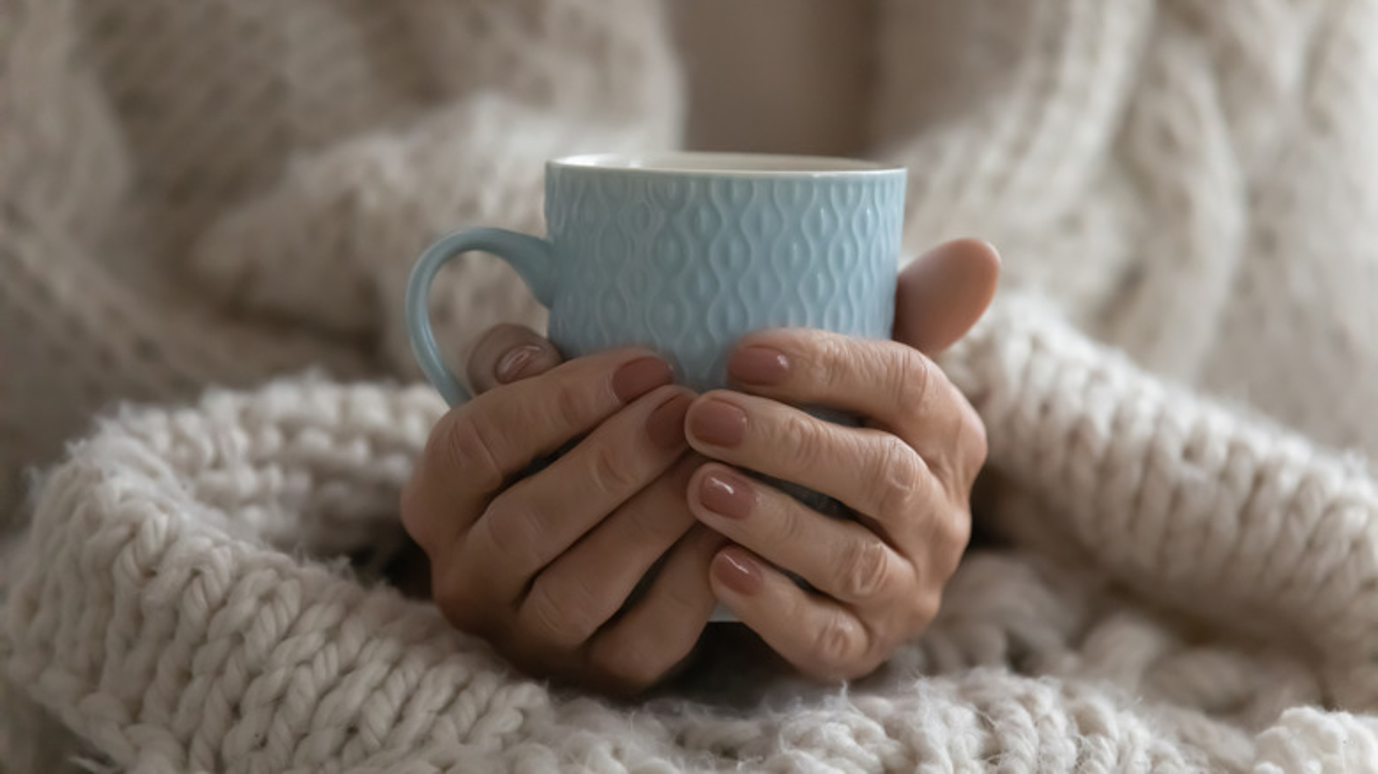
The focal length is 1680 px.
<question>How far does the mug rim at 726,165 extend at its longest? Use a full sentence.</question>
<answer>The overall length of the mug rim at 726,165 works out to 9.3 centimetres.</answer>
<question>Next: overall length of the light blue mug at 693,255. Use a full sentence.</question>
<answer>Judging from the image, the light blue mug at 693,255 is about 11.4 centimetres long.</answer>
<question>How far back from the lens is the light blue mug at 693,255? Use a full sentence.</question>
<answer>The light blue mug at 693,255 lies at roughly 38.2 centimetres from the camera.</answer>
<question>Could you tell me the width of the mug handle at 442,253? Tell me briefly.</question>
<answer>The width of the mug handle at 442,253 is 3.4 centimetres.</answer>
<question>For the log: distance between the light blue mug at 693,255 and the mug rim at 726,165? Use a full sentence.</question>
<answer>A string stretched from the light blue mug at 693,255 to the mug rim at 726,165 would measure 7.3 centimetres.</answer>
